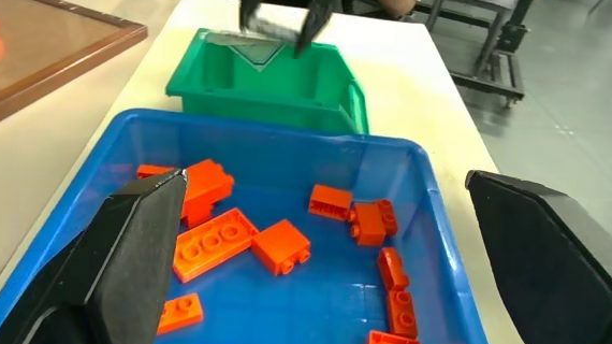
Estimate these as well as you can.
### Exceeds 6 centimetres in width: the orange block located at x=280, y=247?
No.

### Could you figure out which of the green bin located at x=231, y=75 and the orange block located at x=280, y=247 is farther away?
The green bin.

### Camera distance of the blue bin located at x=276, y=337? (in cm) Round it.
25 centimetres.

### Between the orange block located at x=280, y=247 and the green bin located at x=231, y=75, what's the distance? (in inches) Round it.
8 inches.

